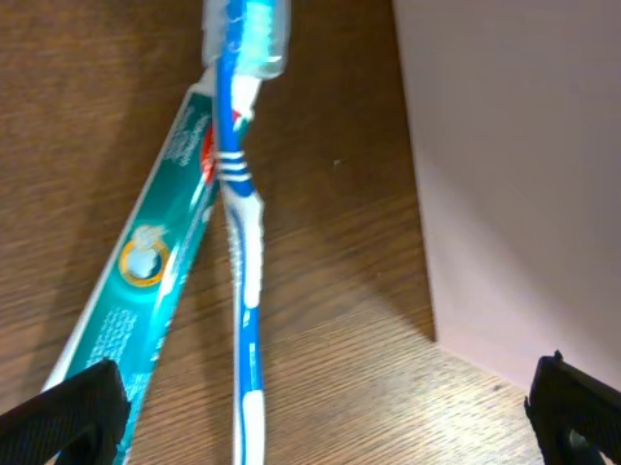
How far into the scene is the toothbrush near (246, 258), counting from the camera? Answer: 0.137 m, roughly.
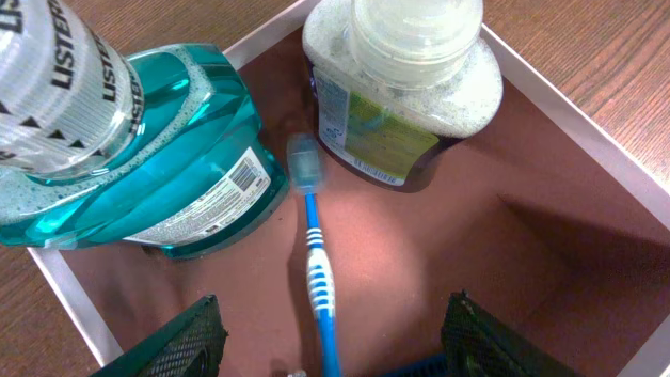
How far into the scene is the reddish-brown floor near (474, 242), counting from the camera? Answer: 0.213 m, roughly.
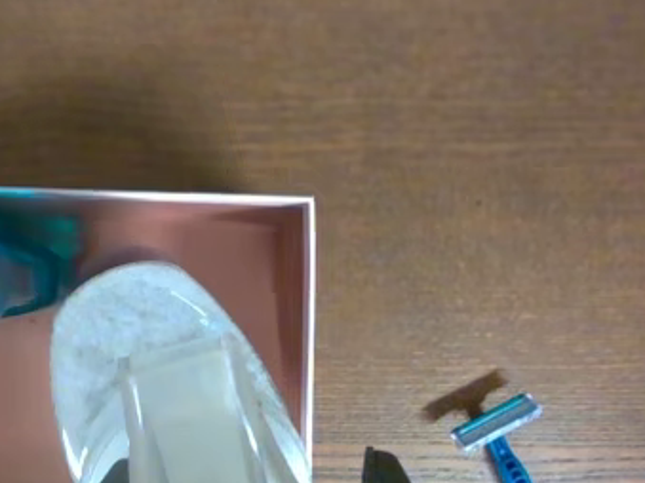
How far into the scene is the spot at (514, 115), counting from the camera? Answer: 0.334 m, roughly.
